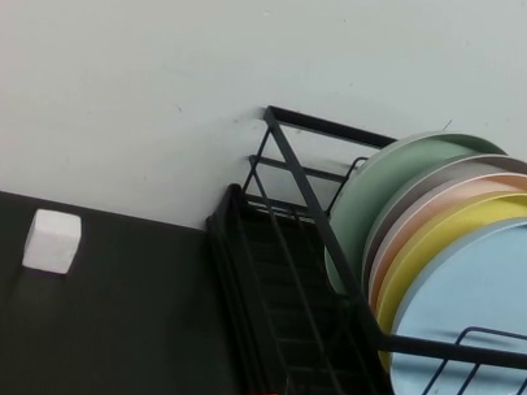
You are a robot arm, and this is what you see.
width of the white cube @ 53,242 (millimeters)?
37
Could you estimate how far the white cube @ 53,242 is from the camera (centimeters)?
59.7
